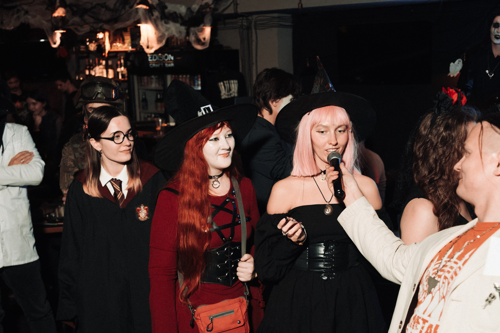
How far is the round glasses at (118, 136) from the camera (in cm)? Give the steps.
Edges: (95, 139), (136, 131)
True span across the view ≈ 16.3 cm
Span in pixels = √((136 - 95)² + (139 - 131)²) = 42 px
Focal length ≈ 610 px
Distance from the camera = focal length · true span / span in pixels = 610 · 16.3 / 42 = 236.7 cm
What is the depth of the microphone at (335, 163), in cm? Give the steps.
Edges: (334, 151), (337, 198)
True span across the view ≈ 15.9 cm
Span in pixels = √((337 - 334)² + (198 - 151)²) = 47 px
Distance from the camera = focal length · true span / span in pixels = 610 · 15.9 / 47 = 206.4 cm
